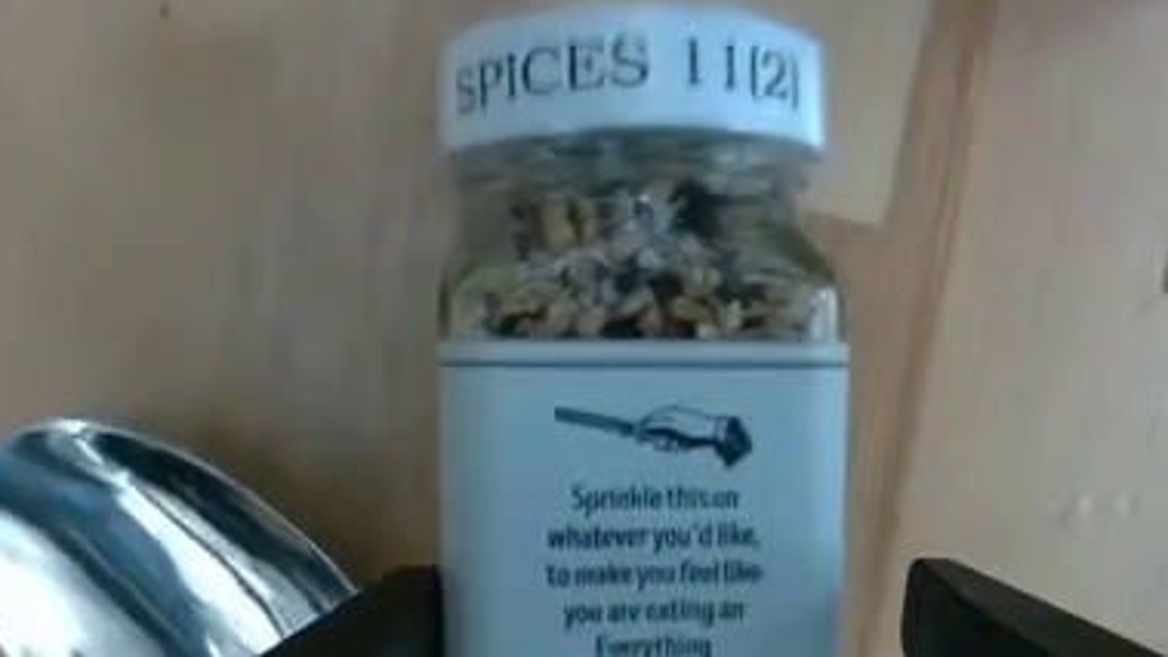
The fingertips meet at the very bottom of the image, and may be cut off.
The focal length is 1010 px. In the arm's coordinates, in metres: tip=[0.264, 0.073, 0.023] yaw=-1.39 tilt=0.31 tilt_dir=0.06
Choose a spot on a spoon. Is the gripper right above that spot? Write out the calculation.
Spoon: at (143, 575)
Spot straight below the gripper: (697, 617)
Gap right in the image ≈ -0.065 m
Gap up in the image ≈ 0.002 m
Image right, in the arm's axes = (cos(yaw), sin(yaw)) = (cos(-1.39), sin(-1.39)) = (0.180, -0.984)
Image up, in the arm's axes = (-sin(yaw), cos(yaw)) = (0.984, 0.180)
Move = gap right × image right + gap up × image up = -0.065 × (0.180, -0.984) + 0.002 × (0.984, 0.180) = (-0.010, 0.064) m
Target = tip + move = (0.264, 0.073) + (-0.010, 0.064) = (0.254, 0.137) m
Distance to move = √((-0.010)² + 0.064²) = 0.065 m
Lined up (within 0.02 m)? 0.065 ≥ 0.02, so no
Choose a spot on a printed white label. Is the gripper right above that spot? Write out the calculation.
Printed white label: at (642, 482)
Spot straight below the gripper: (697, 617)
Gap right in the image ≈ -0.006 m
Gap up in the image ≈ 0.015 m
Image right, in the arm's axes = (cos(yaw), sin(yaw)) = (cos(-1.39), sin(-1.39)) = (0.180, -0.984)
Image up, in the arm's axes = (-sin(yaw), cos(yaw)) = (0.984, 0.180)
Move = gap right × image right + gap up × image up = -0.006 × (0.180, -0.984) + 0.015 × (0.984, 0.180) = (0.014, 0.009) m
Target = tip + move = (0.264, 0.073) + (0.014, 0.009) = (0.278, 0.082) m
Distance to move = √(0.014² + 0.009²) = 0.017 m
Lined up (within 0.02 m)? 0.017 < 0.02, so yes
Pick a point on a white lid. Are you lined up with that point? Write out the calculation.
White lid: at (642, 63)
Spot straight below the gripper: (697, 617)
Gap right in the image ≈ -0.007 m
Gap up in the image ≈ 0.055 m
Image right, in the arm's axes = (cos(yaw), sin(yaw)) = (cos(-1.39), sin(-1.39)) = (0.180, -0.984)
Image up, in the arm's axes = (-sin(yaw), cos(yaw)) = (0.984, 0.180)
Move = gap right × image right + gap up × image up = -0.007 × (0.180, -0.984) + 0.055 × (0.984, 0.180) = (0.053, 0.017) m
Target = tip + move = (0.264, 0.073) + (0.053, 0.017) = (0.317, 0.090) m
Distance to move = √(0.053² + 0.017²) = 0.056 m
Lined up (within 0.02 m)? 0.056 ≥ 0.02, so no
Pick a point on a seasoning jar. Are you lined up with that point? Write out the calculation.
Seasoning jar: at (642, 328)
Spot straight below the gripper: (697, 617)
Gap right in the image ≈ -0.007 m
Gap up in the image ≈ 0.031 m
Image right, in the arm's axes = (cos(yaw), sin(yaw)) = (cos(-1.39), sin(-1.39)) = (0.180, -0.984)
Image up, in the arm's axes = (-sin(yaw), cos(yaw)) = (0.984, 0.180)
Move = gap right × image right + gap up × image up = -0.007 × (0.180, -0.984) + 0.031 × (0.984, 0.180) = (0.029, 0.012) m
Target = tip + move = (0.264, 0.073) + (0.029, 0.012) = (0.293, 0.085) m
Distance to move = √(0.029² + 0.012²) = 0.031 m
Lined up (within 0.02 m)? 0.031 ≥ 0.02, so no
